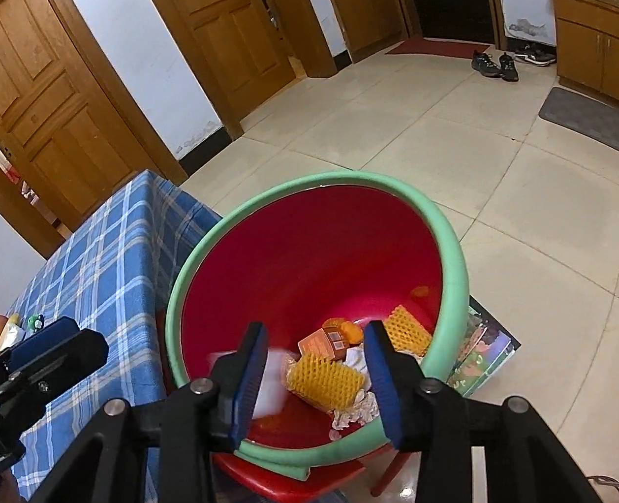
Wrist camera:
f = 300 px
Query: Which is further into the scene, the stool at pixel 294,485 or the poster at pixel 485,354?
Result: poster
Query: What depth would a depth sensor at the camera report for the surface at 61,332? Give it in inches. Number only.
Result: 5.3
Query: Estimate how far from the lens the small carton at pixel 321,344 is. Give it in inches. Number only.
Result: 15.3
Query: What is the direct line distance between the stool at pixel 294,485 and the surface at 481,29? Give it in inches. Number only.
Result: 109.6
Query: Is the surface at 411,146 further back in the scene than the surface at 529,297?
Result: Yes
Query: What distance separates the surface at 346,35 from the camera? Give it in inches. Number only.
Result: 73.7
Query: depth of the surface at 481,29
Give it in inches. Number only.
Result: 63.7
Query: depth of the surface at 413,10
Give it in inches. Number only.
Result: 76.4
